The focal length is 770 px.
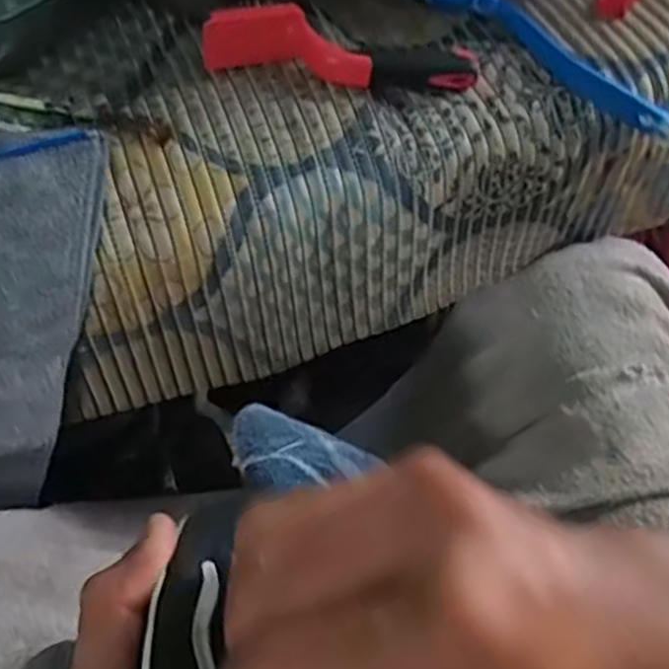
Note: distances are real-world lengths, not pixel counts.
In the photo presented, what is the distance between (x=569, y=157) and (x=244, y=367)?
271 mm

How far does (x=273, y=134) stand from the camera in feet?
1.614

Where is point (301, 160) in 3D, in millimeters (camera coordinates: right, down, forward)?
(-21, -110, 487)

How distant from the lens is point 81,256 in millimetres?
449

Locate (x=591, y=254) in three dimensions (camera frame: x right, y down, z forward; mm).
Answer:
(196, -61, 582)

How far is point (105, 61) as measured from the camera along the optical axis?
0.527m

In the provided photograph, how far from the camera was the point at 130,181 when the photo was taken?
1.552 ft

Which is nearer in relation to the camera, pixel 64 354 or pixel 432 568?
pixel 432 568

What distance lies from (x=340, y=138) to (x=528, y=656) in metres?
0.382

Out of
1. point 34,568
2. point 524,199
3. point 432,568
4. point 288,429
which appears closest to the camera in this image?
point 432,568

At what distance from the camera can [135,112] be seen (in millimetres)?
498

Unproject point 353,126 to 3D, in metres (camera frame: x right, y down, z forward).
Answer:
(0.013, -0.135, 0.499)

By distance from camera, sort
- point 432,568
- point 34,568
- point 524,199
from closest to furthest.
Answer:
1. point 432,568
2. point 34,568
3. point 524,199

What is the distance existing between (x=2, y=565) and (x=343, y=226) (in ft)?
0.976

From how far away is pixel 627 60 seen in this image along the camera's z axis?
0.531 m

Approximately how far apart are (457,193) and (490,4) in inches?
5.94

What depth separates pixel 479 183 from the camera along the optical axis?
0.515m

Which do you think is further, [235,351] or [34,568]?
[235,351]

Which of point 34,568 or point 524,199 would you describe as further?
point 524,199

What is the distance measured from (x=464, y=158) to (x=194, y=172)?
6.84 inches

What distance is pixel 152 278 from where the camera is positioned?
1.559 feet

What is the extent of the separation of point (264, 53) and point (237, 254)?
138mm

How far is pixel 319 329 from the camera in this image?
56.0 cm
